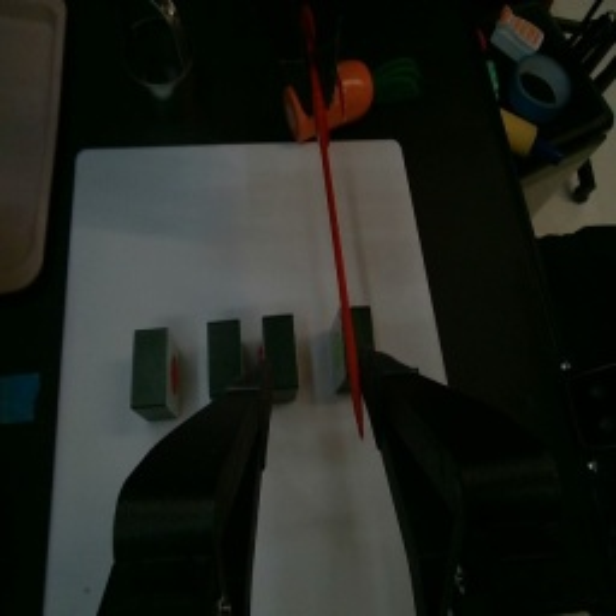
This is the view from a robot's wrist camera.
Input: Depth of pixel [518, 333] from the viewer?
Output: 27.0cm
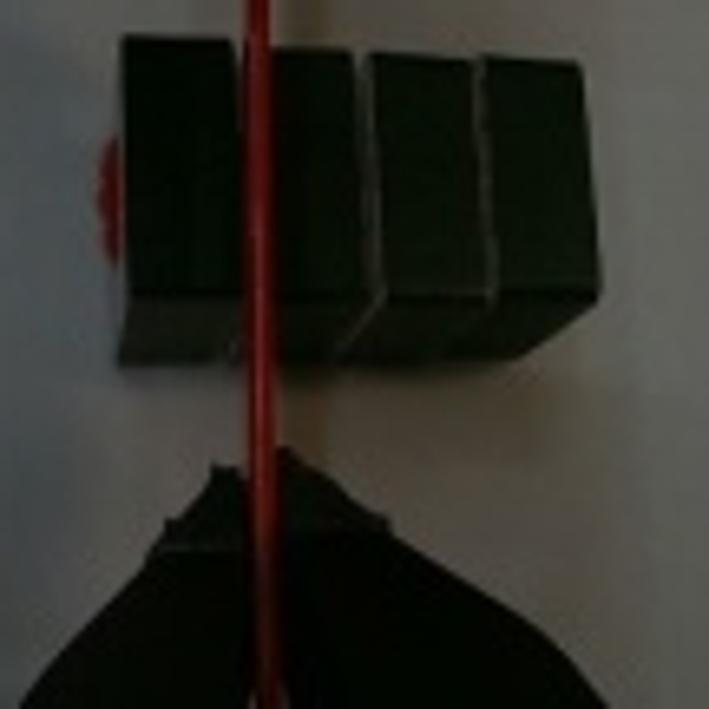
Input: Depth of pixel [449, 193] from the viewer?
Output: 16.9cm
